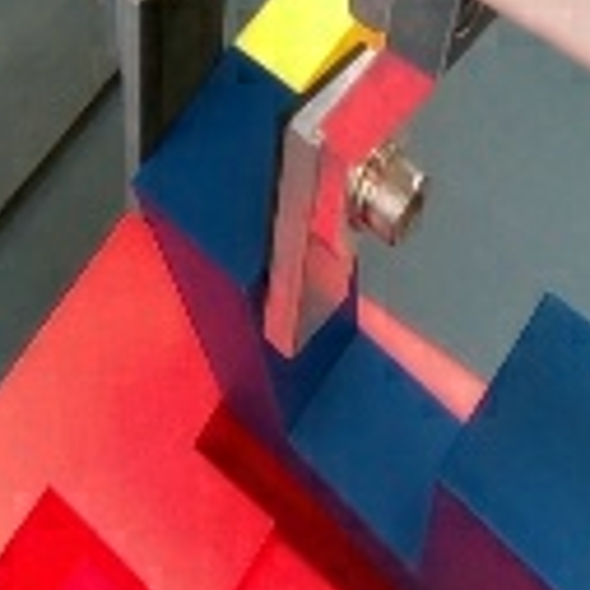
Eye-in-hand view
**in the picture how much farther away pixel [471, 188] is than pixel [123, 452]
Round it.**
0.12 m

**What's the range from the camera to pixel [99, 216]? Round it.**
0.33 m

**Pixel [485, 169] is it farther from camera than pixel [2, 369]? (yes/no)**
Yes

